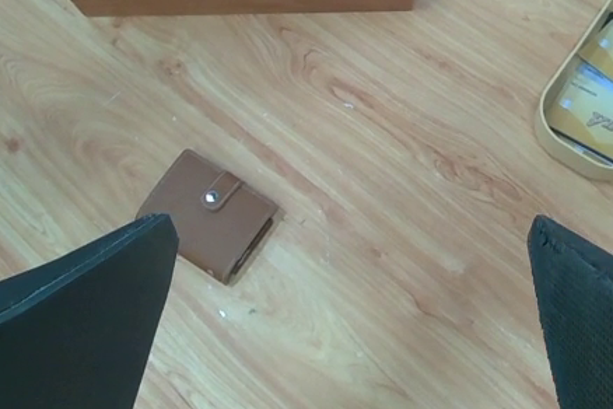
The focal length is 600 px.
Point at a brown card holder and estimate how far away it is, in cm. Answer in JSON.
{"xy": [216, 208], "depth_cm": 52.3}
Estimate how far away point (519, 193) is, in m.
0.53
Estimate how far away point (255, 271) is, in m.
0.52
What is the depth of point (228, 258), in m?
0.51
